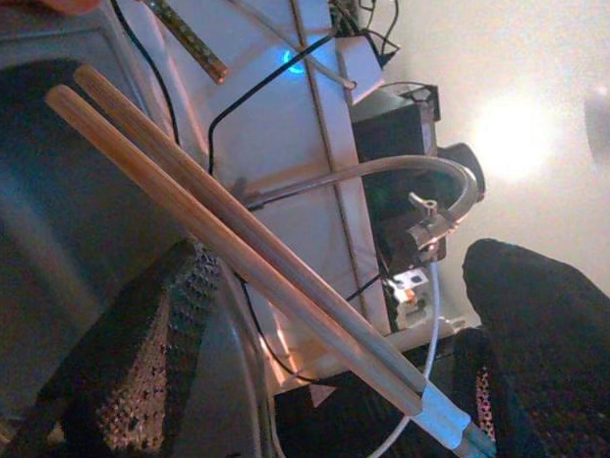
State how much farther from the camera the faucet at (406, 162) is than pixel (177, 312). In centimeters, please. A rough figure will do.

About 42 cm

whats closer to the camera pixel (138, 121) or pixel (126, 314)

Pixel (126, 314)

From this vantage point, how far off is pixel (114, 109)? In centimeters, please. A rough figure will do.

About 11 cm

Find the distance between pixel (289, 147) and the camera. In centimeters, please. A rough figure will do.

About 53 cm

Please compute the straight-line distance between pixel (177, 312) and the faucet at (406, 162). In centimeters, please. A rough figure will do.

About 46 cm

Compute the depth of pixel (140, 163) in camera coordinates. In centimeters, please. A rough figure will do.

About 10 cm

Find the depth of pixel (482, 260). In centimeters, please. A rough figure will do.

About 10 cm

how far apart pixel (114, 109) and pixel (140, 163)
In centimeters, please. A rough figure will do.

About 2 cm

